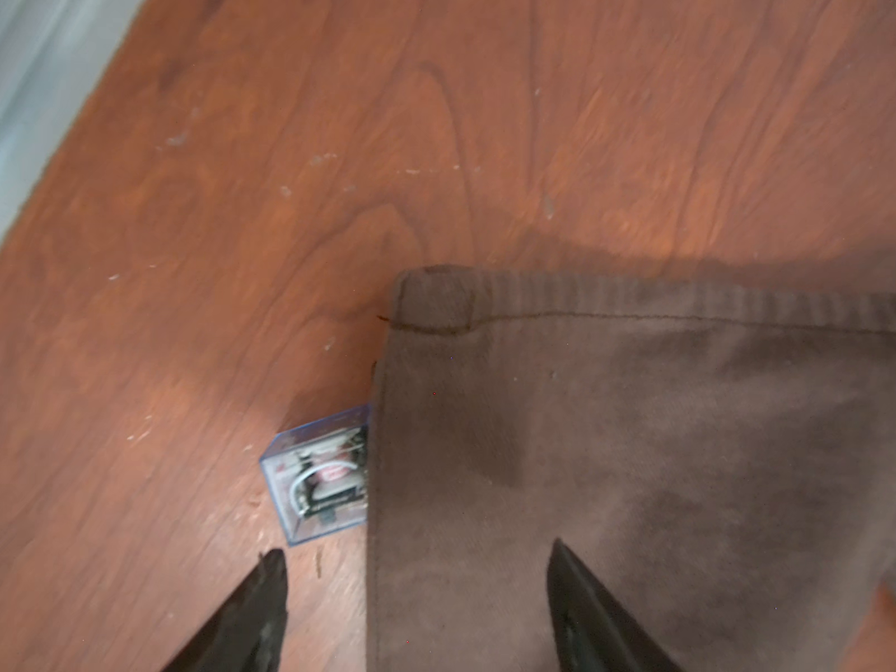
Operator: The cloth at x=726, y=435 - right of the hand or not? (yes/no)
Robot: Yes
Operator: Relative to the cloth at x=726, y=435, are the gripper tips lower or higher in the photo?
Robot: Lower
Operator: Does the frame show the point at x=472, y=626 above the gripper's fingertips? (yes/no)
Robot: No
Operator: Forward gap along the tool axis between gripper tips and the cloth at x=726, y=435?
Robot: Around 4.5 cm
